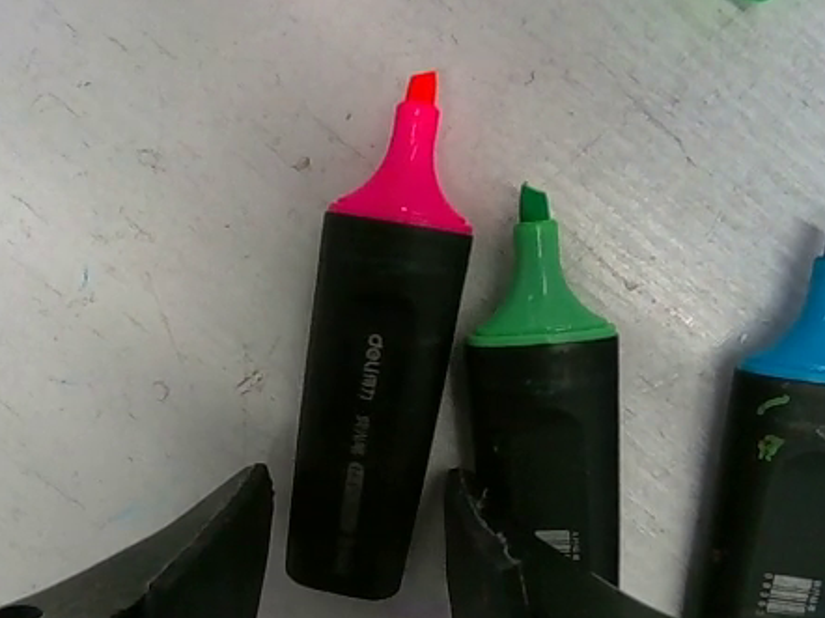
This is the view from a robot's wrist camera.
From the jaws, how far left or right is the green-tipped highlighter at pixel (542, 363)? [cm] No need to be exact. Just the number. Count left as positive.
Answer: -3
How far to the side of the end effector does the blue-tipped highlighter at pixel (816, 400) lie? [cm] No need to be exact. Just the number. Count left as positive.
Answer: -8
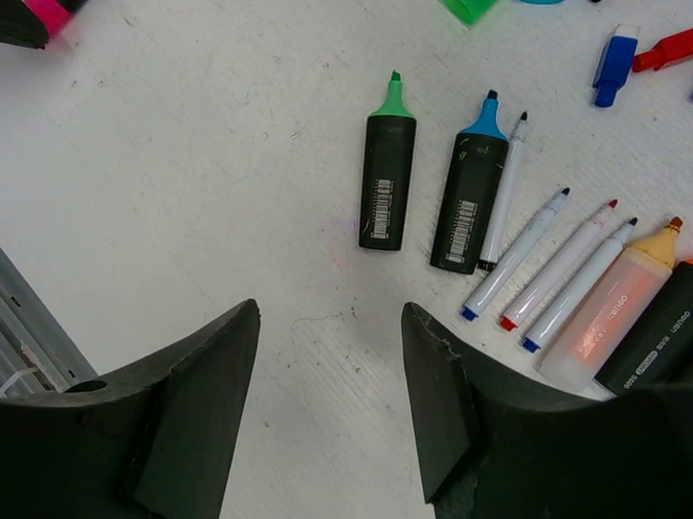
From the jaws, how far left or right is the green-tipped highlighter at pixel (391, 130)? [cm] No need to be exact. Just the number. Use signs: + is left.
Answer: -3
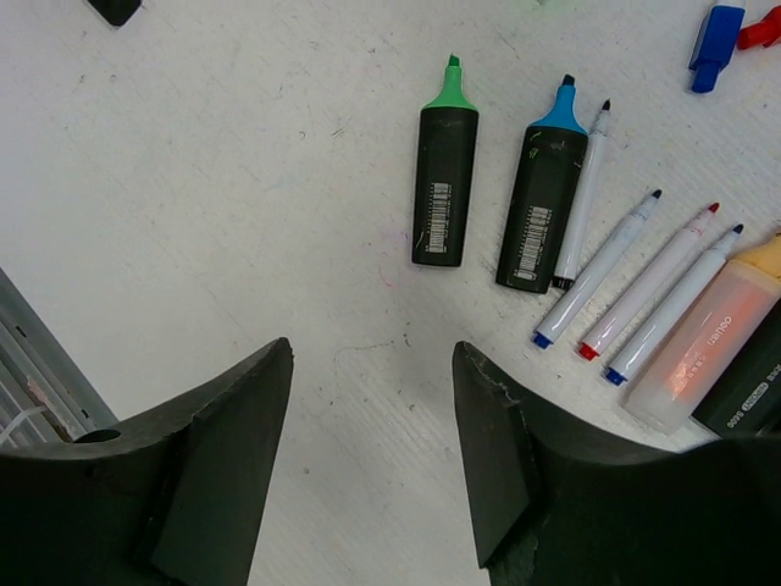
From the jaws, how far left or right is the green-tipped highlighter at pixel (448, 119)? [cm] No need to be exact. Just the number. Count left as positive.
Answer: -3
